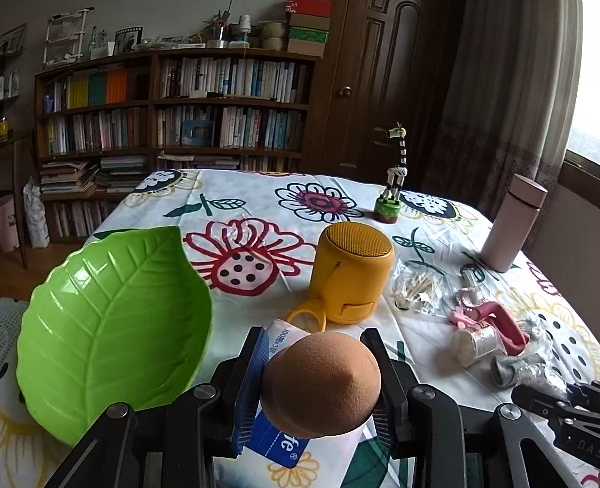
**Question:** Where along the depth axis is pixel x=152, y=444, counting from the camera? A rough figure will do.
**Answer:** 6 cm.

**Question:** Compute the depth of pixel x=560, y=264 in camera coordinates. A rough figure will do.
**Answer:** 94 cm.

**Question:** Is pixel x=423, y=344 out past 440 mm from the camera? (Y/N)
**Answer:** N.

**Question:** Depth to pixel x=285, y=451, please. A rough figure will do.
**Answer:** 13 cm.

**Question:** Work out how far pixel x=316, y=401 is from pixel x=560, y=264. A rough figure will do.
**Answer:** 143 cm.

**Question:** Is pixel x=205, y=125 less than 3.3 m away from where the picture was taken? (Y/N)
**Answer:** Y.

